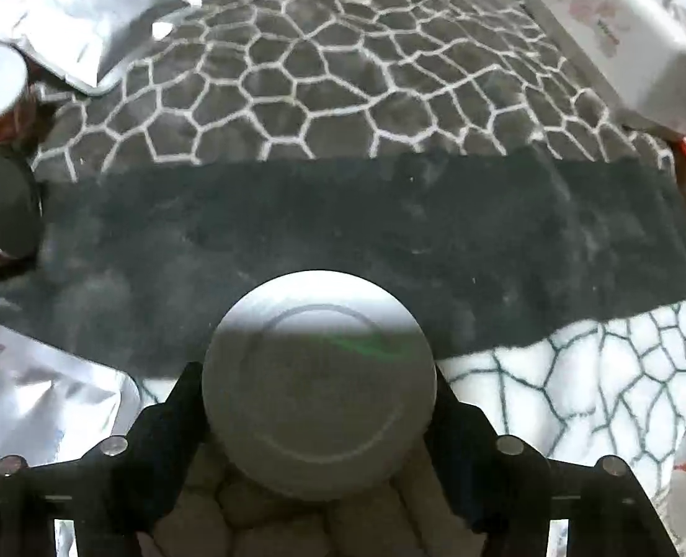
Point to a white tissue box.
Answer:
(623,48)

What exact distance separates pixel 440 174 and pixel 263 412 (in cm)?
12.9

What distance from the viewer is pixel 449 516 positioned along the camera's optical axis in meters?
0.112

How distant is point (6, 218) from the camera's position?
113mm

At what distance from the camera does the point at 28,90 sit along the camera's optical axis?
13.4 cm

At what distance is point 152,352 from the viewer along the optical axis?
124mm

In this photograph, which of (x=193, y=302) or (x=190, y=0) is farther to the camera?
(x=190, y=0)

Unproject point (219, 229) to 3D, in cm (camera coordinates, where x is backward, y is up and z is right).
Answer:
(-14.5, 1.9, -4.9)

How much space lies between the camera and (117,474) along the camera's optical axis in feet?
0.202

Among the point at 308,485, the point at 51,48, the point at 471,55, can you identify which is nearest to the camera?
the point at 308,485

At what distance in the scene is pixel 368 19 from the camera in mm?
217

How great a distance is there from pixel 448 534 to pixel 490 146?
0.573ft

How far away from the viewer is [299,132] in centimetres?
16.9

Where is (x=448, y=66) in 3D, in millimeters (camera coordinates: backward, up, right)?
(-203, 129, 67)

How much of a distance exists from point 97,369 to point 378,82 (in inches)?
7.55

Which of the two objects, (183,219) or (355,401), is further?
(183,219)

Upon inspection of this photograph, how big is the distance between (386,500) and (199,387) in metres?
0.072

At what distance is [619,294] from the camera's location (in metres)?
0.155
